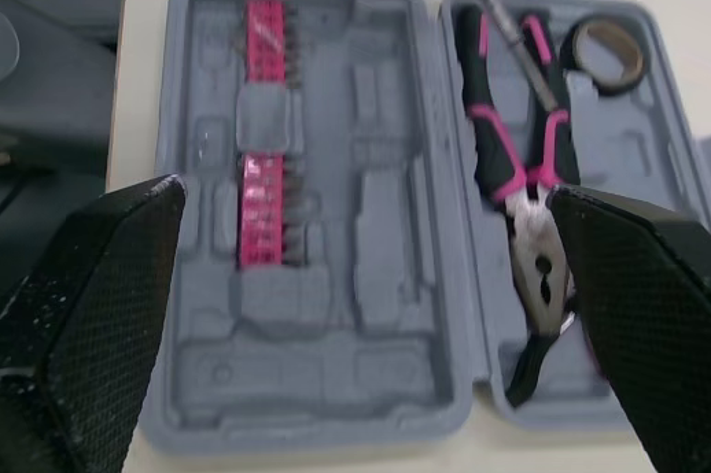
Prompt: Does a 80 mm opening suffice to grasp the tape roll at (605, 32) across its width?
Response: yes

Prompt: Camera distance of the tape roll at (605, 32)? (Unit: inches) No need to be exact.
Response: The depth of the tape roll at (605, 32) is 11 in.

